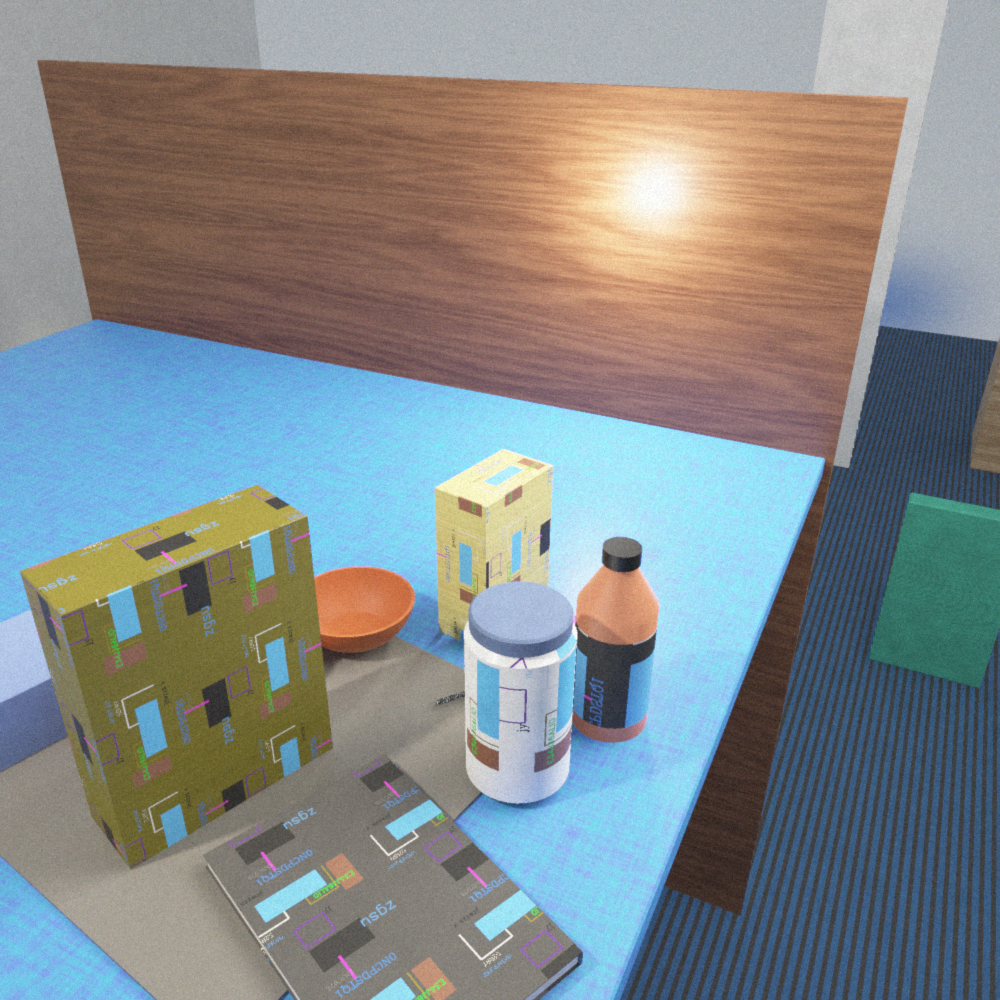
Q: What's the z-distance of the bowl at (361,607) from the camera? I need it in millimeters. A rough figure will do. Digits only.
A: 877
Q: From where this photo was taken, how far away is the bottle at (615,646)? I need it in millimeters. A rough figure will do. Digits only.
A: 687
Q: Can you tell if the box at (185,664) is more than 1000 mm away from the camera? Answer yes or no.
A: no
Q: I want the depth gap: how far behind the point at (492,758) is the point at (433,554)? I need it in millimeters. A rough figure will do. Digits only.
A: 331
